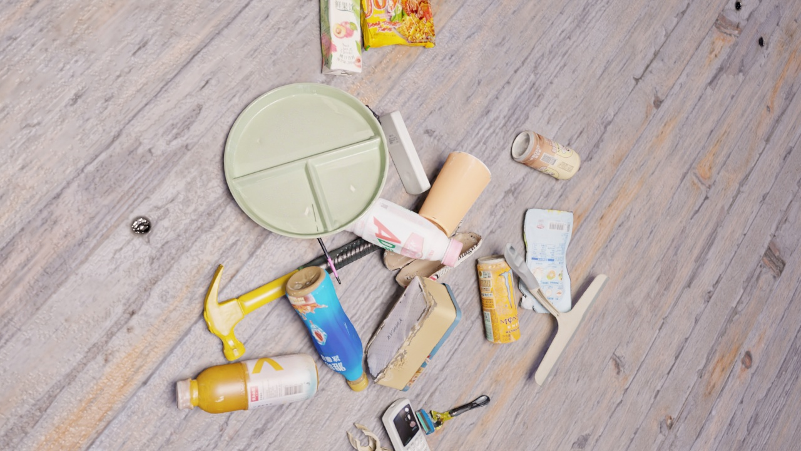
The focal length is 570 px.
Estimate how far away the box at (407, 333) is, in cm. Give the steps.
Edge pixels: (446, 285), (376, 383)
Actual size across the line of sight ≈ 18.2 cm
Size in pixels = √((446 - 376)² + (383 - 285)²) = 120 px
Depth = focal length · actual size / size in pixels = 570 · 18.2 / 120 = 86.5 cm
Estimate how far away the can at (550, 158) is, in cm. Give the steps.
Edge pixels: (512, 141), (578, 169)
Actual size across the line of sight ≈ 12.8 cm
Size in pixels = √((578 - 512)² + (169 - 141)²) = 72 px
Depth = focal length · actual size / size in pixels = 570 · 12.8 / 72 = 101.3 cm
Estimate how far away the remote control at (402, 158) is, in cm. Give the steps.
Edge pixels: (386, 113), (420, 194)
Actual size across the line of sight ≈ 13.9 cm
Size in pixels = √((420 - 386)² + (194 - 113)²) = 88 px
Depth = focal length · actual size / size in pixels = 570 · 13.9 / 88 = 90.0 cm
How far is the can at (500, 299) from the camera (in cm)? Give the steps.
Edge pixels: (492, 255), (504, 343)
Actual size across the line of sight ≈ 15.3 cm
Size in pixels = √((504 - 492)² + (343 - 255)²) = 89 px
Depth = focal length · actual size / size in pixels = 570 · 15.3 / 89 = 98.0 cm
